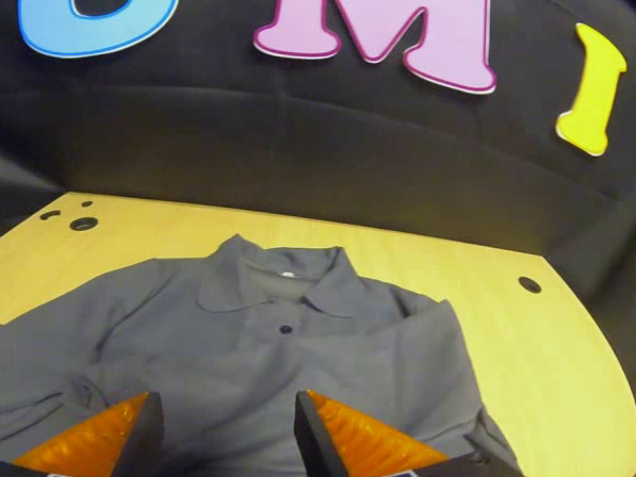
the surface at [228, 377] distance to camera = 11.4 inches
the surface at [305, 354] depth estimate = 13.6 inches
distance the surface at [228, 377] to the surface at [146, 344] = 3.8 inches
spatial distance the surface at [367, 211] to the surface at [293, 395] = 16.2 inches
